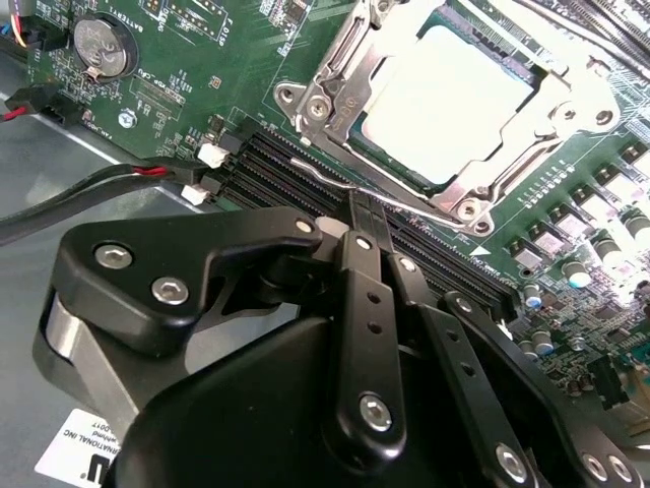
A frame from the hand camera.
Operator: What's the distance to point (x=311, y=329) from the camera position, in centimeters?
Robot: 8.6 cm
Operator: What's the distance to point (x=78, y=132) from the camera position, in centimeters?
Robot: 17.0 cm
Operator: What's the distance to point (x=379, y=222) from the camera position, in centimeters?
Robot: 14.5 cm
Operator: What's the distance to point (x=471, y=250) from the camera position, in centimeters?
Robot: 17.4 cm
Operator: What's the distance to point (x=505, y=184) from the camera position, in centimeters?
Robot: 14.8 cm
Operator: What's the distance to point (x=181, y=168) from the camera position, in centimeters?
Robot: 15.2 cm
